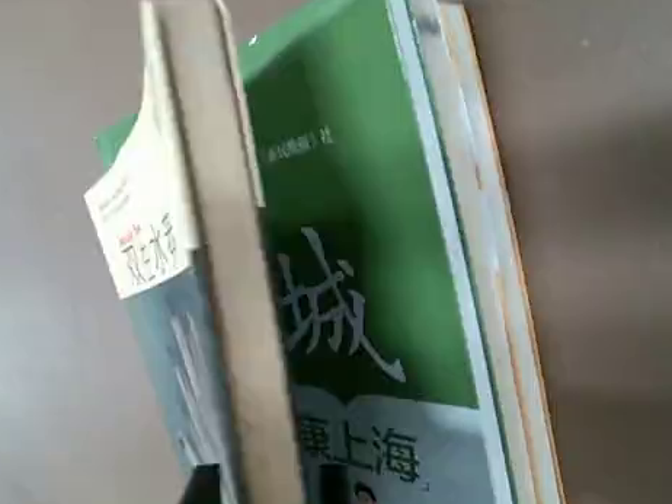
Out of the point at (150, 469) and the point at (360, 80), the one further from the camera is the point at (150, 469).
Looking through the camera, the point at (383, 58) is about 14.1 cm away.
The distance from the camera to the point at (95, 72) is 32.6 cm.
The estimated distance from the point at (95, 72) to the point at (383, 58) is 24.6 cm.
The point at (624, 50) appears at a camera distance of 14.7 cm.
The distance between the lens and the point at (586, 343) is 16.6 cm.
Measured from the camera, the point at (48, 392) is 52.6 cm away.
